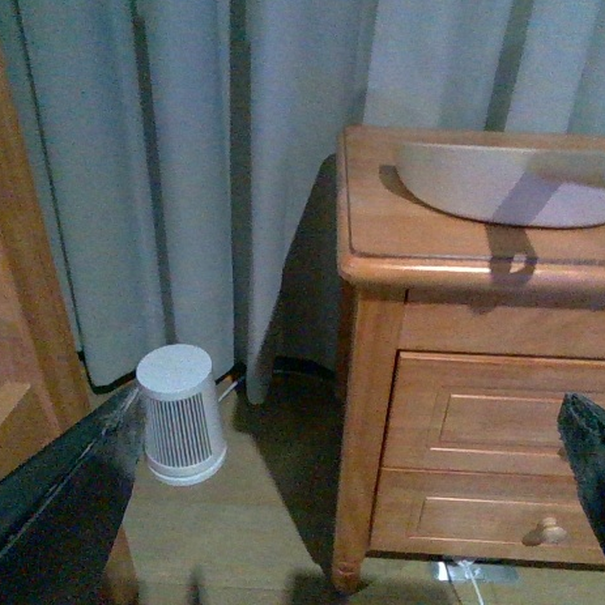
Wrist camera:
Q: Should the jaws be shifted right to match up with the dustpan at [515, 183]? True or false?
A: True
Q: If the hand keeps moving straight where it points, how far until the fingertips are level with the dustpan at [515, 183]? Measure in centimeters.
A: 31.0 cm
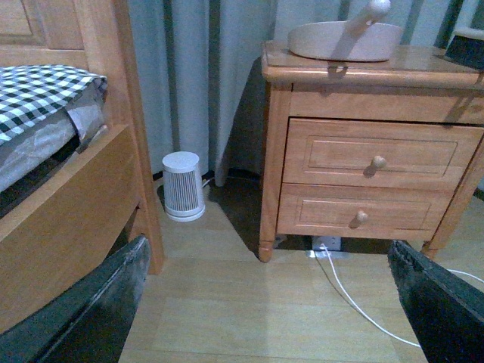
Q: Should the jaws be shifted right to match up with the checked pillow at [41, 94]? True or false?
A: False
Q: If the hand keeps moving straight where it points, how far until the fingertips are level with the checked pillow at [41, 94]? Measure in centimeters.
A: 30.4 cm
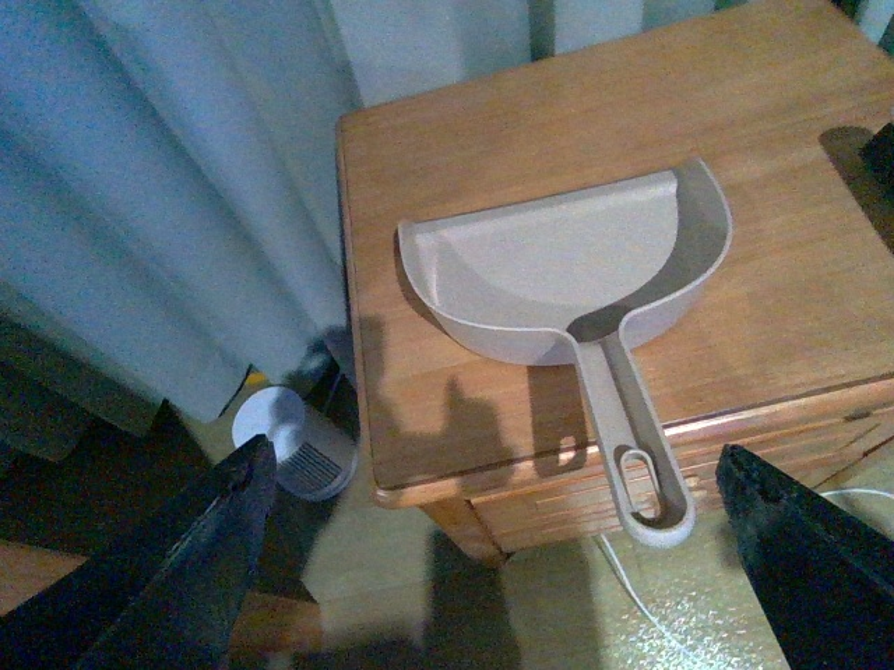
Q: Should the jaws be shifted right to match up with the pinkish plastic dustpan at [559, 267]? True or false?
A: True
Q: If the hand keeps moving straight where it points, how far until the fingertips are level with the pinkish plastic dustpan at [559, 267]? Measure in centimeters.
A: 31.1 cm
